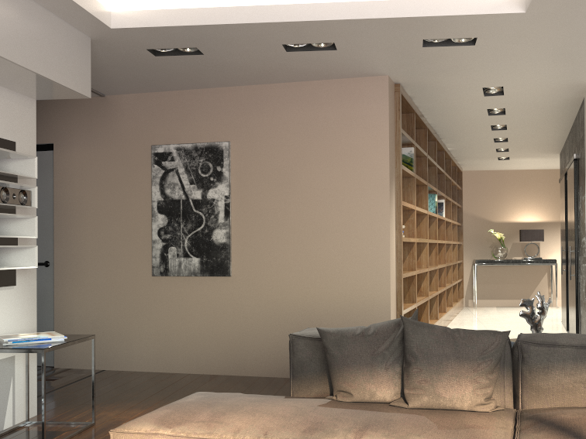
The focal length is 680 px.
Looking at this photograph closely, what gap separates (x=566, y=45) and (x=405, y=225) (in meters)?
2.52

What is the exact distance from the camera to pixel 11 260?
4288 mm

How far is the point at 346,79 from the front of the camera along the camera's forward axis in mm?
5670

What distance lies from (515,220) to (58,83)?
9648mm

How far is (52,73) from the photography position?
418cm

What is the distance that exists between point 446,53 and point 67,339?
10.5 feet

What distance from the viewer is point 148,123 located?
626 centimetres

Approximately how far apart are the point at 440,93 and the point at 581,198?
185cm

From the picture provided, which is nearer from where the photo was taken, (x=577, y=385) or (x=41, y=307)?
(x=577, y=385)

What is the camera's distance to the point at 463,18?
13.6ft

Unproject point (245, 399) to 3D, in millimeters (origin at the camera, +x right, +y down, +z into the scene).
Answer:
(-212, 806, 3046)

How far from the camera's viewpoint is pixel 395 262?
5.72m

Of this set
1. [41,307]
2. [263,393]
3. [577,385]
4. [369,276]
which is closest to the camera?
[577,385]

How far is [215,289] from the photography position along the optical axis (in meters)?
5.99

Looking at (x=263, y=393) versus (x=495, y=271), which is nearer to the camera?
(x=263, y=393)

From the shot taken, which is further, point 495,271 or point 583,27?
point 495,271

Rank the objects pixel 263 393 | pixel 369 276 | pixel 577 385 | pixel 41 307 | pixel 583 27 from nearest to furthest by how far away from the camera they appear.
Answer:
pixel 577 385 → pixel 583 27 → pixel 263 393 → pixel 369 276 → pixel 41 307

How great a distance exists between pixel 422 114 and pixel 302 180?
198 cm

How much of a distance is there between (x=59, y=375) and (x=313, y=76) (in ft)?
11.1

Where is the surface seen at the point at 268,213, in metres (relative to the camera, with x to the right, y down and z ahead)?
(-0.20, -0.05, 5.85)

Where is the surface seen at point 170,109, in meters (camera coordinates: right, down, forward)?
(-1.08, -0.97, 6.19)

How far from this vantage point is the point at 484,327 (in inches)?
356

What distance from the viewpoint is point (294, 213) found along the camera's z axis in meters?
5.77
